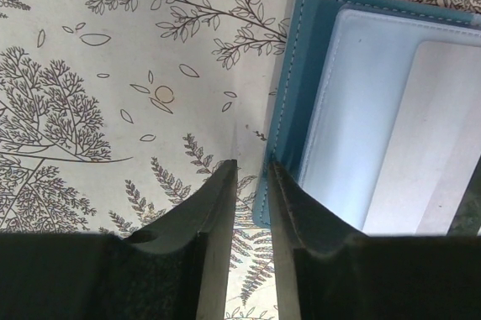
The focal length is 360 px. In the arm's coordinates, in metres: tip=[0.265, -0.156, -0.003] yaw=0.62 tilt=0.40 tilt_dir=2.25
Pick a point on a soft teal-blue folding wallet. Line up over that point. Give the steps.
Soft teal-blue folding wallet: at (320, 2)
Where the gripper would land: (254, 163)
Offset right in the picture ≈ 0.023 m
Offset up in the picture ≈ 0.065 m
Picture right, in the arm's axes = (cos(yaw), sin(yaw)) = (cos(0.62), sin(0.62)) = (0.814, 0.581)
Picture up, in the arm's axes = (-sin(yaw), cos(yaw)) = (-0.581, 0.814)
Move = offset right × picture right + offset up × picture up = 0.023 × (0.814, 0.581) + 0.065 × (-0.581, 0.814) = (-0.019, 0.066) m
Target = tip + move = (0.265, -0.156) + (-0.019, 0.066) = (0.246, -0.090) m
Distance to move = √((-0.019)² + 0.066²) = 0.069 m
Lined up to begin with (within 0.02 m)? 0.069 ≥ 0.02, so no
